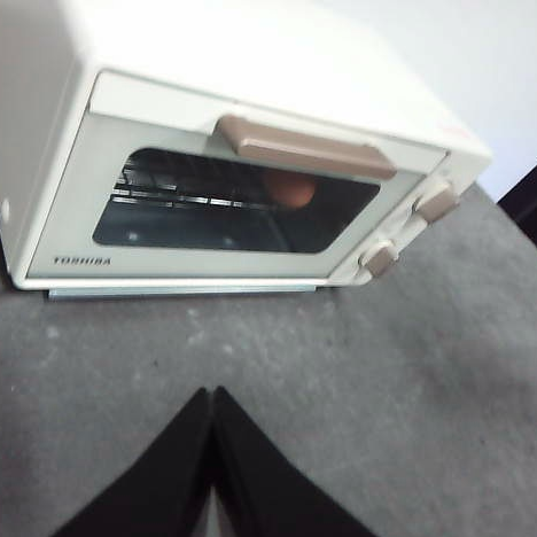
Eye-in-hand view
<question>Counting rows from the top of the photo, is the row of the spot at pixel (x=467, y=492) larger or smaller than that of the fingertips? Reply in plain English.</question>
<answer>The row number is larger for the spot at pixel (x=467, y=492).</answer>
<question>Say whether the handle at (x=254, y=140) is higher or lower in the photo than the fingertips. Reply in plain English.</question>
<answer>The handle at (x=254, y=140) is higher in the photo.</answer>
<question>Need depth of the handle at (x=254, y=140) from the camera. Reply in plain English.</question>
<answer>The handle sits 28.6 cm from the camera.</answer>
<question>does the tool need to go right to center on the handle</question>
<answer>Yep</answer>
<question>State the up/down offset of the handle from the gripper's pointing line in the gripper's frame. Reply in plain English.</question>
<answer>In the gripper's frame, the handle sits relative to its pointing line, up or down, at 4.1 cm up.</answer>
